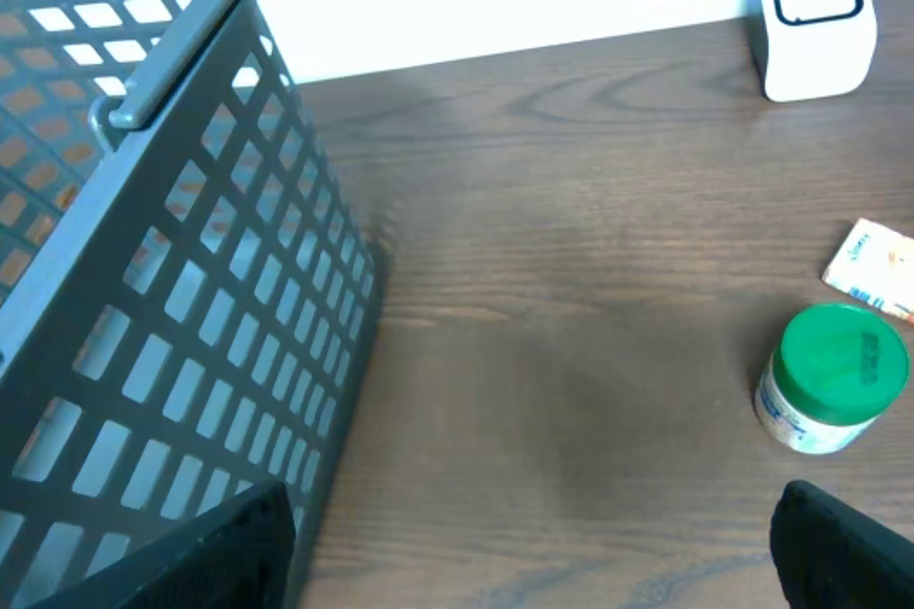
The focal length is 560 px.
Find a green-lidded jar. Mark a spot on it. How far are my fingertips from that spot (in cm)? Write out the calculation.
Where the fingertips would meet: pixel (524, 511), depth ~ 9.5 cm
Green-lidded jar: pixel (833, 379), depth ~ 30.3 cm
Forward = object depth - fingertip depth = 30.3 - 9.5 = 20.8 cm
Right of the fingertips ~ 16.6 cm
Down from the fingertips ~ 0.3 cm
Total distance = sqrt(forward**2 + right**2 + down**2) = sqrt(20.8**2 + 16.6**2 + 0.3**2) = 26.6 cm
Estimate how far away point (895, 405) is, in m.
0.37
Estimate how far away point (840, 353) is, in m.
0.31
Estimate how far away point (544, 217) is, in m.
0.50
